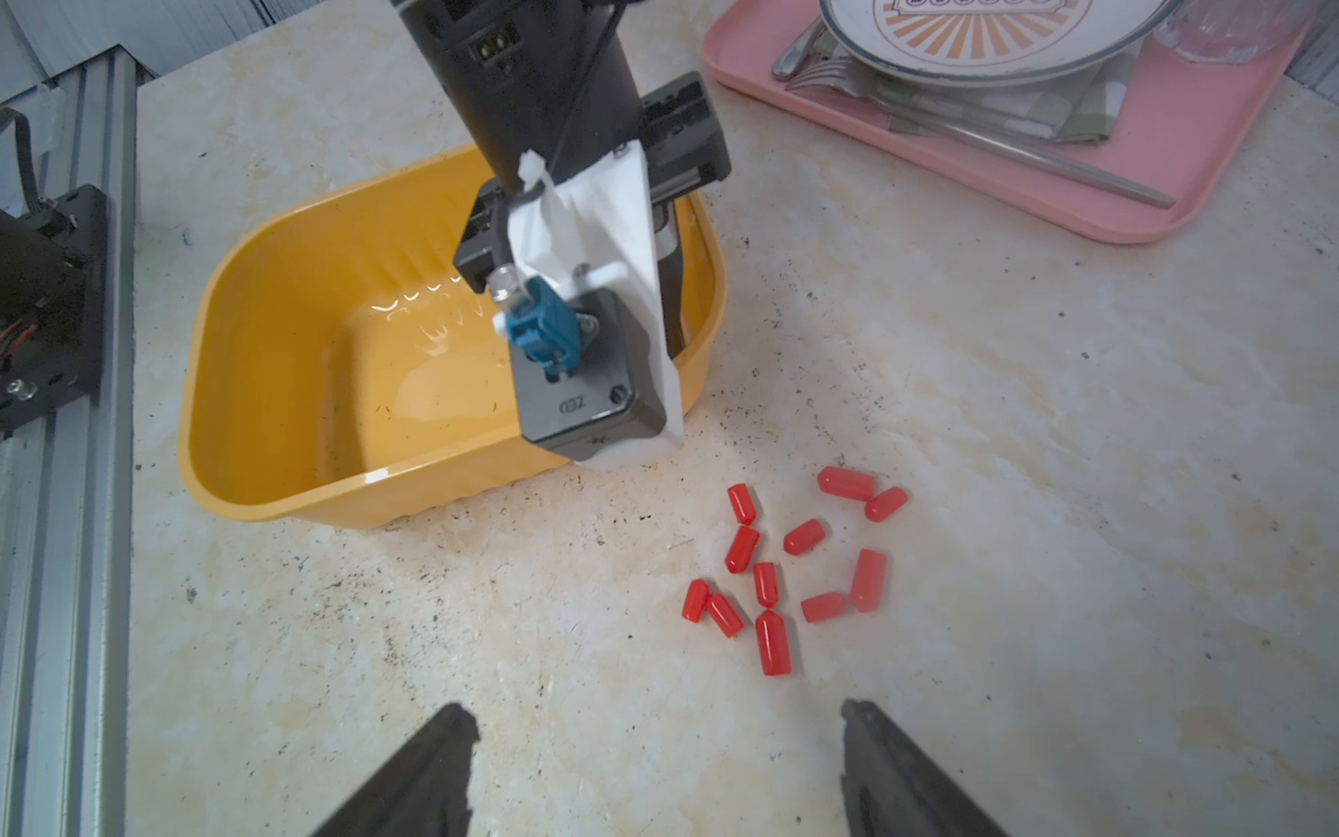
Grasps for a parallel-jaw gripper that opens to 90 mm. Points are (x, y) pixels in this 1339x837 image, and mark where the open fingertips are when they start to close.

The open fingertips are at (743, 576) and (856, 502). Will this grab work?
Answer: No

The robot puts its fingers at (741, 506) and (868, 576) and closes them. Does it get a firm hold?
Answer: No

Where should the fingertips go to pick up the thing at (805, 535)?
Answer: [[783, 516], [819, 565]]

